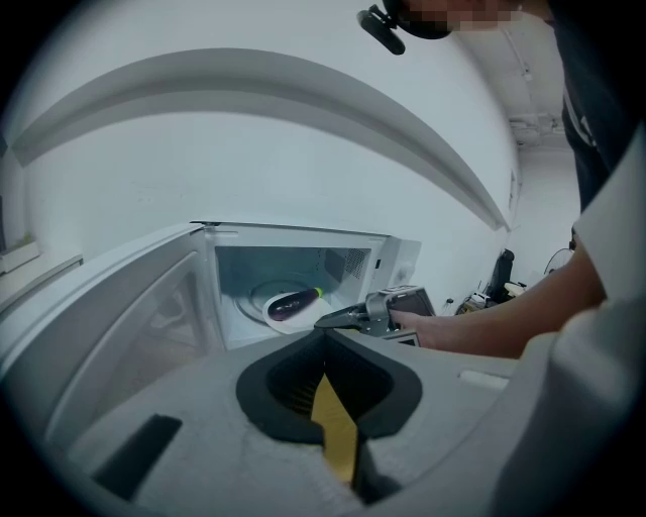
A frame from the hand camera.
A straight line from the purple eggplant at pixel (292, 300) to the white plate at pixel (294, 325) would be 2.6 inches long.
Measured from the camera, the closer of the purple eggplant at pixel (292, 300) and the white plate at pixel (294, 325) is the white plate.
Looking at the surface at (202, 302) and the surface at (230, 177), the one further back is the surface at (230, 177).
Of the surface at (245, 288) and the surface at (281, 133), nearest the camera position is the surface at (245, 288).
